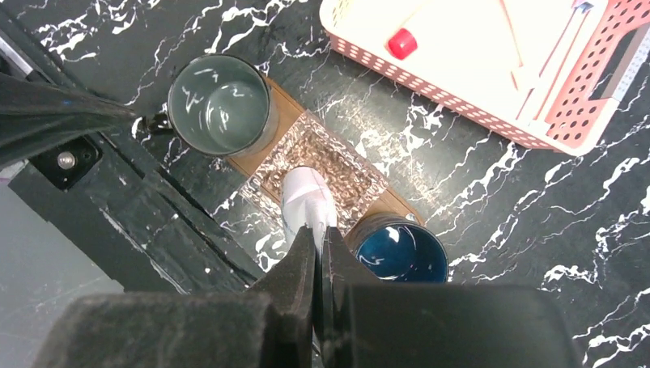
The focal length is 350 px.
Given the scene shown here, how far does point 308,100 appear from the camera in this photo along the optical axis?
1.366 ft

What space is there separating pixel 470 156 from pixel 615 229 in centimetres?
20.5

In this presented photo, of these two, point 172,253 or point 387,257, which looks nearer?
point 387,257

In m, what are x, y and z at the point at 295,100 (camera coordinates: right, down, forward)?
(-0.034, -0.098, 0.416)

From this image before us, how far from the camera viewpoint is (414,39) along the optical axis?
379mm

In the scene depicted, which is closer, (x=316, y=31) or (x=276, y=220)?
(x=276, y=220)

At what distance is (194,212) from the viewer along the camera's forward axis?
43.3 cm

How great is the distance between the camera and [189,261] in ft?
1.422

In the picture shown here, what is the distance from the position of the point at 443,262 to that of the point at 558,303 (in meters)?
0.235

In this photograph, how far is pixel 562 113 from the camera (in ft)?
1.276

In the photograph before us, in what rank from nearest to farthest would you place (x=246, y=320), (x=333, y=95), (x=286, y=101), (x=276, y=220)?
(x=246, y=320) → (x=276, y=220) → (x=286, y=101) → (x=333, y=95)

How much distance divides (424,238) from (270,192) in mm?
153

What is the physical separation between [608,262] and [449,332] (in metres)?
0.535

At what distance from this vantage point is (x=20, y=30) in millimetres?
410

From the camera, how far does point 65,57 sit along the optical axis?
16.23 inches

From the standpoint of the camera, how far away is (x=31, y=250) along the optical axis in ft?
1.409

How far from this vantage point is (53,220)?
0.427m

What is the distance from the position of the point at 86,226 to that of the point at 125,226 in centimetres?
4.9

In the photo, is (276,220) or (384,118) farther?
(384,118)

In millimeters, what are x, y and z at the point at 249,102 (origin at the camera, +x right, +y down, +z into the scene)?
(-82, -88, 381)

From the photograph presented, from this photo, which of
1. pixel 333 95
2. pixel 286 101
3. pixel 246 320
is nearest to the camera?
pixel 246 320

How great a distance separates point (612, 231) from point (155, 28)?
0.606 meters

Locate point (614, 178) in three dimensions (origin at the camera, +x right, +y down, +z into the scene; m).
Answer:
(0.354, -0.007, 0.424)
